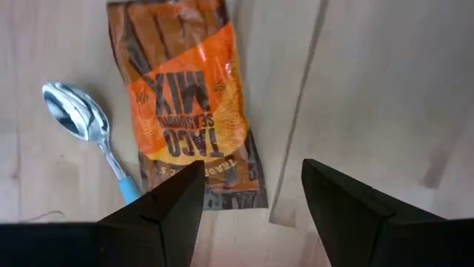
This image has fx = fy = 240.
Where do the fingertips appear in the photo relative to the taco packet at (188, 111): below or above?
below
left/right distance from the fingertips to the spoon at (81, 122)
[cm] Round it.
left 10 centimetres
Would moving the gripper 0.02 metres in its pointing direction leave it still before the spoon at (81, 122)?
yes
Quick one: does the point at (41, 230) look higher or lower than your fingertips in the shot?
lower
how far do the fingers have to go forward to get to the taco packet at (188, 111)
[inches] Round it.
~1 inch
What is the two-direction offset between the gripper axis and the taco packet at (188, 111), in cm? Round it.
left 4 centimetres; up 2 centimetres
